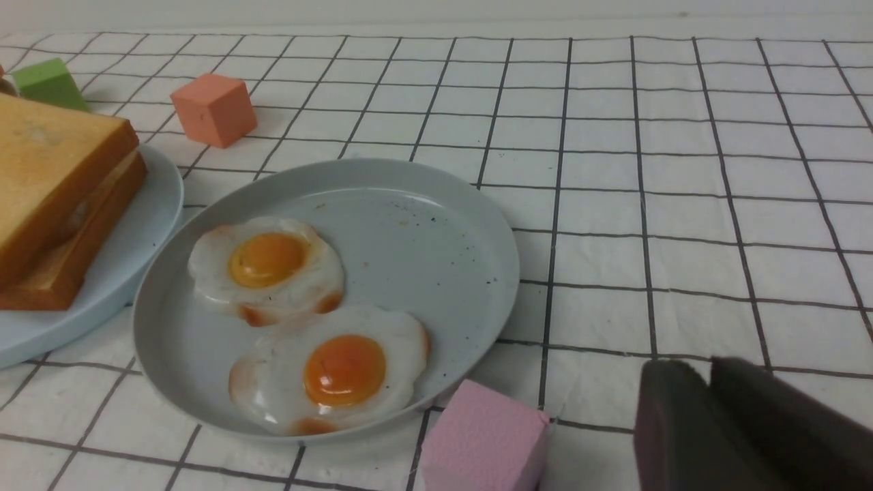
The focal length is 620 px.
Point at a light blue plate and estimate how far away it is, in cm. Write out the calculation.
Position in the image: (35, 331)
Edges: (17, 363), (179, 173)
Apparent size = sqrt((179 - 17)^2 + (363 - 173)^2) = 250 px
Physical size ≈ 13.9 cm
Depth = focal length * physical size / apparent size = 620 * 13.9 / 250 = 34.5 cm
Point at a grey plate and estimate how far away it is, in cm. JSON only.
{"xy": [417, 230], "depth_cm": 34.9}
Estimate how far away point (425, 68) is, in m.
0.489
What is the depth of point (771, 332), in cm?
28.5
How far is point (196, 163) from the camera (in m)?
0.416
